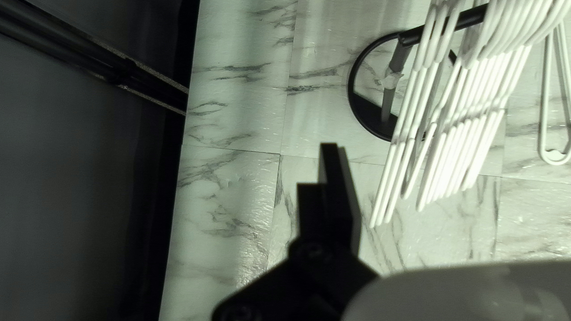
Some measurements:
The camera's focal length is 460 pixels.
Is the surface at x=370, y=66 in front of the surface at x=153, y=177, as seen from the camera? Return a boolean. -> true
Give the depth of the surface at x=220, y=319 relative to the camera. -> approx. 0.097 m
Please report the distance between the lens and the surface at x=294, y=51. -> approx. 0.705 m
